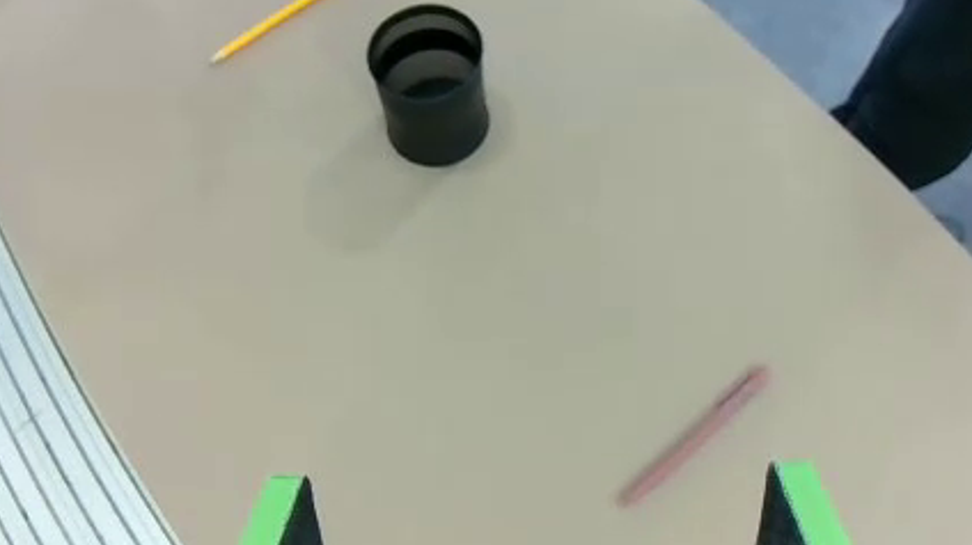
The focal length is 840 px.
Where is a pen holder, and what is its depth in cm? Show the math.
Pixel: (427, 44)
Opposite edges: (421, 5), (433, 165)
Apparent size = √((433 − 421)² + (165 − 5)²) = 160 px
Physical size ≈ 12.1 cm
Depth = focal length × physical size / apparent size = 840 × 12.1 / 160 = 63.5 cm
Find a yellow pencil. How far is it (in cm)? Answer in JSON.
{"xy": [255, 33], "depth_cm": 69.0}
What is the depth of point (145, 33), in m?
0.698
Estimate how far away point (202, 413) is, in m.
0.573
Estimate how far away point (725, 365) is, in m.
0.583
